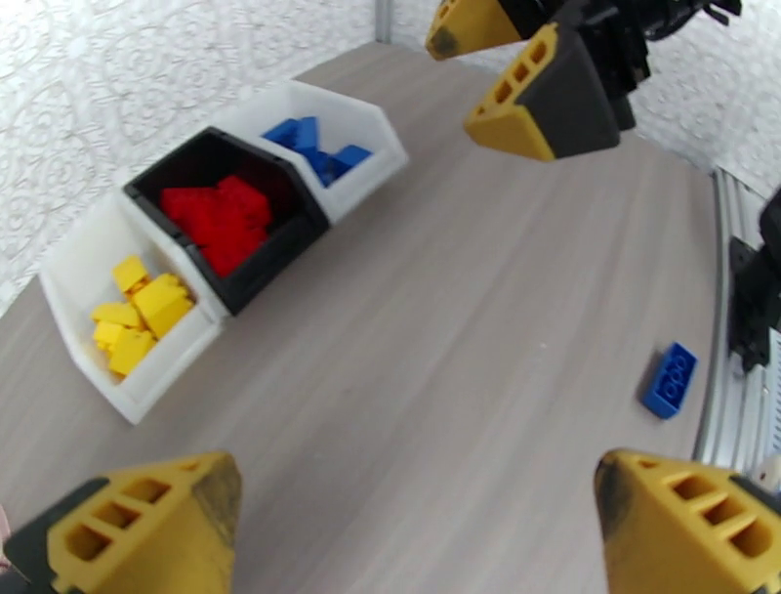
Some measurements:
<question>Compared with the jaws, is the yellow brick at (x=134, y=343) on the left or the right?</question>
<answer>Left</answer>
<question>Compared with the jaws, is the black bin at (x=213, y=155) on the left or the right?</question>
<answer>Left</answer>
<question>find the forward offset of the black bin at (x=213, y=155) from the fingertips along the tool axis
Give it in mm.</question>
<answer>Roughly 342 mm</answer>
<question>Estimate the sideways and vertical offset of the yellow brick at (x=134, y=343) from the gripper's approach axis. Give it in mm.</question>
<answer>Left by 223 mm, then down by 79 mm</answer>
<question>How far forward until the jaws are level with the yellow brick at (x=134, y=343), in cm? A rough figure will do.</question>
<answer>Roughly 15 cm</answer>
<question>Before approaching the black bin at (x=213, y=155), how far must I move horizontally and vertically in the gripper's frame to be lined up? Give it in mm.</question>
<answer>Left by 211 mm, then up by 31 mm</answer>
